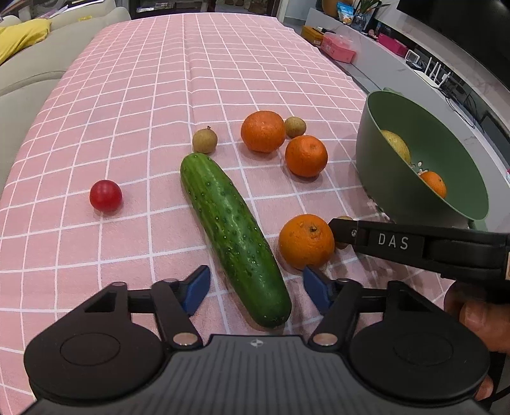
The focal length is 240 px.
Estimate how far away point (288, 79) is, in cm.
36.7
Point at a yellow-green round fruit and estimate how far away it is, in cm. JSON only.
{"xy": [394, 139], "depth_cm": 21.5}
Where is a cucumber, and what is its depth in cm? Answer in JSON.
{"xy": [241, 248], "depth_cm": 15.4}
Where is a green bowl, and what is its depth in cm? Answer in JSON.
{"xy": [394, 183], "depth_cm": 18.6}
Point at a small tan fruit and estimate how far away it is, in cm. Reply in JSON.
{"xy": [204, 139], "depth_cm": 22.4}
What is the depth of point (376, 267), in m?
0.203
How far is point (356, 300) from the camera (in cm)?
8.1
